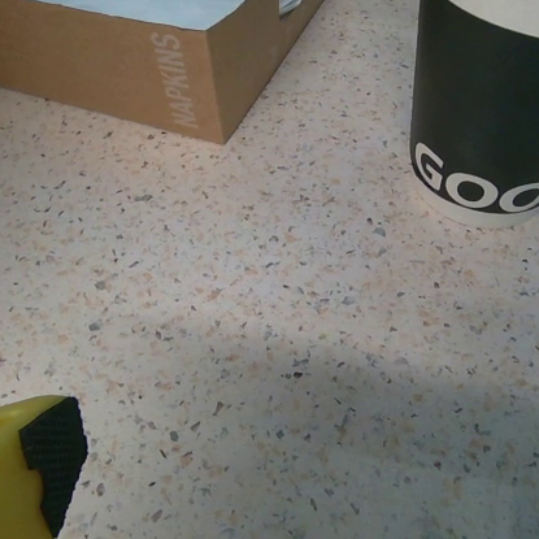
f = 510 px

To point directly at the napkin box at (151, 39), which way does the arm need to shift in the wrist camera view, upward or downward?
up
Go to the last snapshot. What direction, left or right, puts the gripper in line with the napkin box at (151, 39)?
left
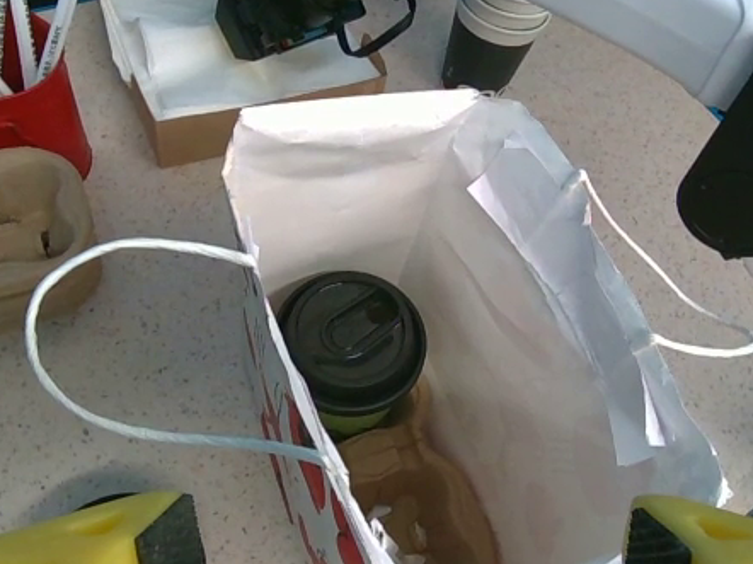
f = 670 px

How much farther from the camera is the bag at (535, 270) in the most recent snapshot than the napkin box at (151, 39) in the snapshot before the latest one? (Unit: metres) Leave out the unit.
0.111
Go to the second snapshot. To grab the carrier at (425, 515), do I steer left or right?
right
